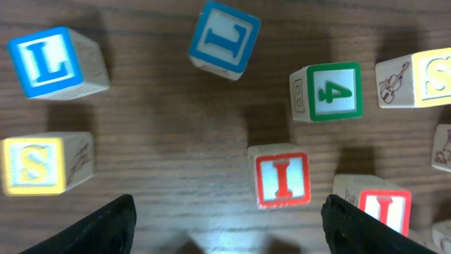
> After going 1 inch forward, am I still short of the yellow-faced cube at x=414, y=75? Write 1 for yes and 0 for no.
1
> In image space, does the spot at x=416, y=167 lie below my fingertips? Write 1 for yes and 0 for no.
0
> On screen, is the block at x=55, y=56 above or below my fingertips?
Above
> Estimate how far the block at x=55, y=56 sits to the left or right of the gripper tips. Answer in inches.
Left: 3.4 inches
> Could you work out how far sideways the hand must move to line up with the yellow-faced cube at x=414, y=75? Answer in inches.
Right: 4.0 inches
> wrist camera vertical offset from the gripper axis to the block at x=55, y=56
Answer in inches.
Up: 2.1 inches
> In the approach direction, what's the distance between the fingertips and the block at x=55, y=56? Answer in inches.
Around 1.9 inches
